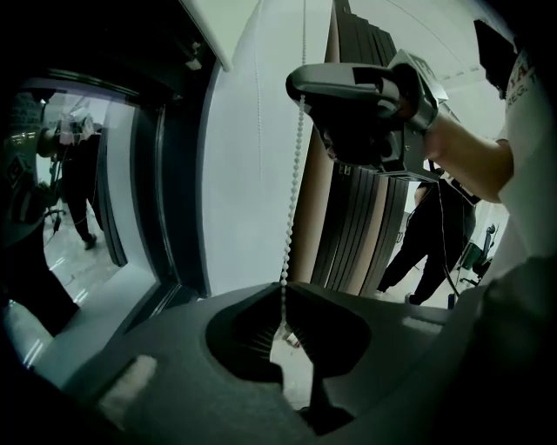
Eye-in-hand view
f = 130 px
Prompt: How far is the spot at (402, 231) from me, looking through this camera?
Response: 39.2 inches.

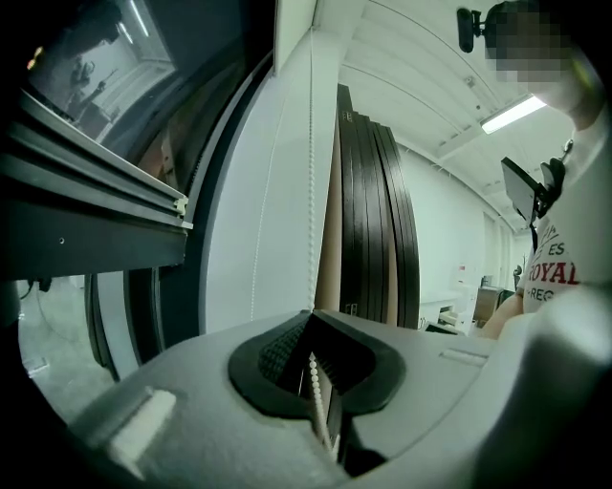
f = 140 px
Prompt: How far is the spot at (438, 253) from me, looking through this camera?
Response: 63.3 inches.

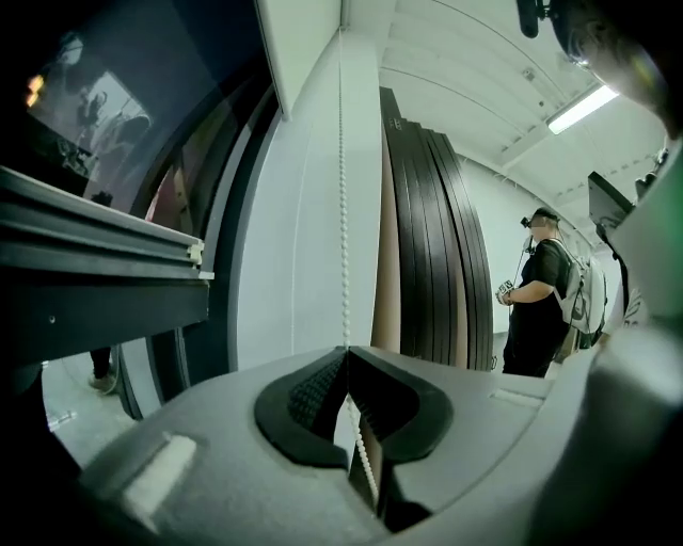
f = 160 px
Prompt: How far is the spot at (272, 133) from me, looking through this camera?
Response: 10.9 inches.

